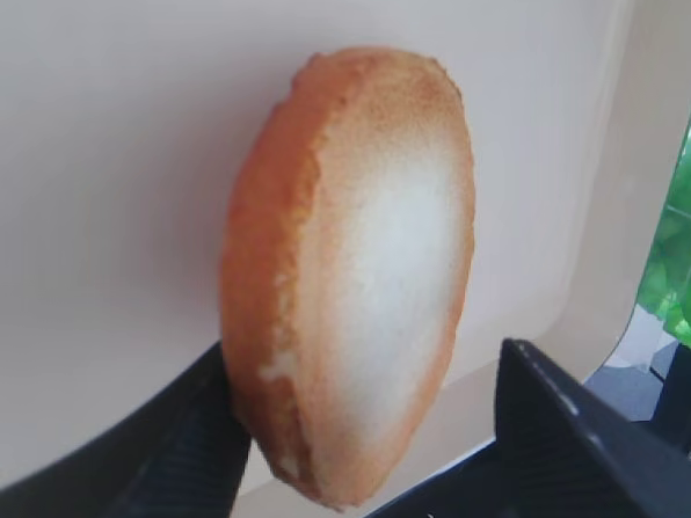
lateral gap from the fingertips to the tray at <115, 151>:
Left 0.053m.
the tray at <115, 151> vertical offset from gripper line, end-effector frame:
Up 0.043m.
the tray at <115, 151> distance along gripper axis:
0.012m.
